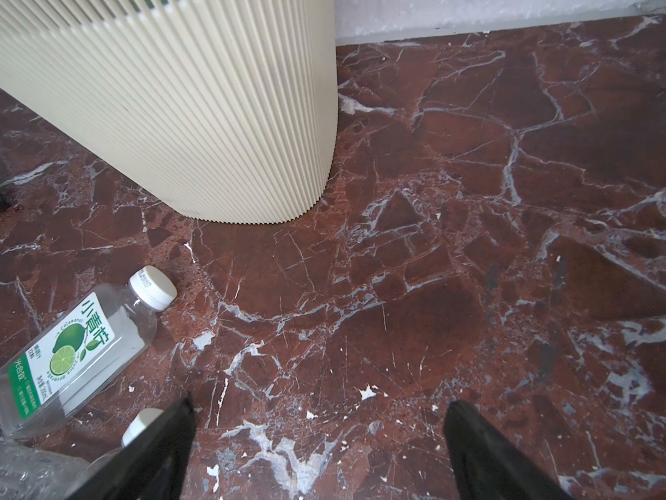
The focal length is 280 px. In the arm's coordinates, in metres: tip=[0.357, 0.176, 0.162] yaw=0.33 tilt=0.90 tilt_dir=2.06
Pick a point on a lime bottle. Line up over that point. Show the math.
Lime bottle: at (53, 377)
Going straight down, the gripper lands at: (347, 395)
Offset right in the picture ≈ -0.244 m
Offset up in the picture ≈ 0.014 m
Picture right, in the arm's axes = (cos(yaw), sin(yaw)) = (cos(0.33), sin(0.33)) = (0.946, 0.324)
Picture up, in the arm's axes = (-sin(yaw), cos(yaw)) = (-0.324, 0.946)
Move = offset right × picture right + offset up × picture up = -0.244 × (0.946, 0.324) + 0.014 × (-0.324, 0.946) = (-0.235, -0.066) m
Target = tip + move = (0.357, 0.176) + (-0.235, -0.066) = (0.122, 0.110) m
Distance to move = √((-0.235)² + (-0.066)²) = 0.244 m
Lined up to begin with (within 0.02 m)? 0.244 ≥ 0.02, so no
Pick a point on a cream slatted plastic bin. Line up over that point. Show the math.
Cream slatted plastic bin: at (194, 89)
Going straight down, the gripper lands at: (347, 395)
Offset right in the picture ≈ -0.059 m
Offset up in the picture ≈ 0.137 m
Picture right, in the arm's axes = (cos(yaw), sin(yaw)) = (cos(0.33), sin(0.33)) = (0.946, 0.324)
Picture up, in the arm's axes = (-sin(yaw), cos(yaw)) = (-0.324, 0.946)
Move = offset right × picture right + offset up × picture up = -0.059 × (0.946, 0.324) + 0.137 × (-0.324, 0.946) = (-0.100, 0.110) m
Target = tip + move = (0.357, 0.176) + (-0.100, 0.110) = (0.257, 0.286) m
Distance to move = √((-0.100)² + 0.110²) = 0.149 m
Lined up to begin with (within 0.02 m)? 0.149 ≥ 0.02, so no
